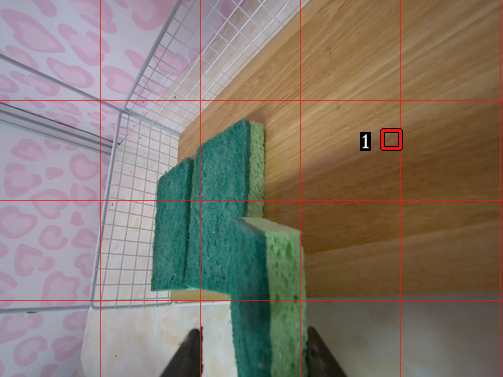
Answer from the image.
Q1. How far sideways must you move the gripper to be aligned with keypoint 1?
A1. For keypoint 1: 6.9cm to the right.

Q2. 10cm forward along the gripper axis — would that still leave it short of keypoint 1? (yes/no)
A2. no

